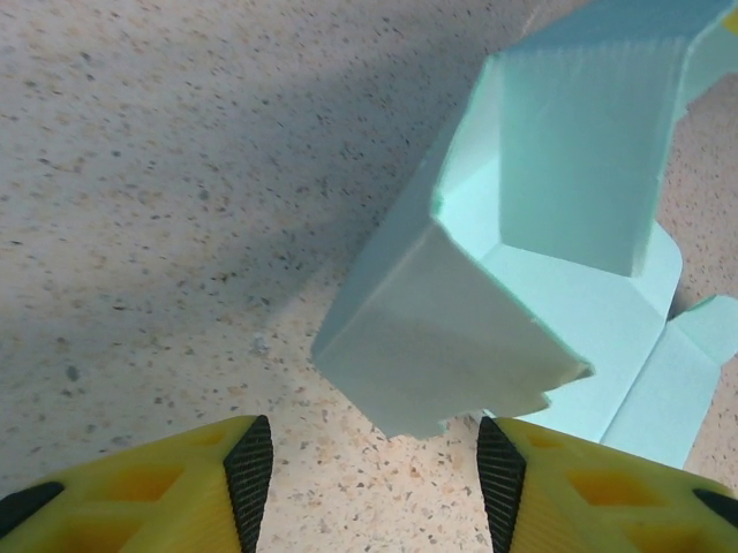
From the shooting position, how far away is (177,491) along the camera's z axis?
0.202 feet

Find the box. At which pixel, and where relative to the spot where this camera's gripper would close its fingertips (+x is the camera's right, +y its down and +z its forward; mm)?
(461,311), offset (16, -28, -8)

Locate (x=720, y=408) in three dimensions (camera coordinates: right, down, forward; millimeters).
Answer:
(197, 74, 249)

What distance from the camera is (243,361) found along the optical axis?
0.174 metres

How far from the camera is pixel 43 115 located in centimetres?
18.2

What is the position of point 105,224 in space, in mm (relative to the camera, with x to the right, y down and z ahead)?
(-104, -20, 175)

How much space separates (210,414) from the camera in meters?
0.163

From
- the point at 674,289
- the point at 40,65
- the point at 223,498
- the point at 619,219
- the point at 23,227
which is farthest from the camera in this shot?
the point at 674,289

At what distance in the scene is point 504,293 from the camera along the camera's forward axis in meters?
0.077

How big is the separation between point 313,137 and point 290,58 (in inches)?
2.04

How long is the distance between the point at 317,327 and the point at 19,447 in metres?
0.107

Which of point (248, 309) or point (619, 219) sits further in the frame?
point (248, 309)

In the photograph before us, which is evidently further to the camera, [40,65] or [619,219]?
[40,65]

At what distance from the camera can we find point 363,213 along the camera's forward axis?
0.717 ft

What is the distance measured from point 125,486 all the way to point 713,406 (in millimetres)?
296

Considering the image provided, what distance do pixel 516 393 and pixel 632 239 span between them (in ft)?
0.133

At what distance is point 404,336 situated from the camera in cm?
9.9

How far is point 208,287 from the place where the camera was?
7.08 inches
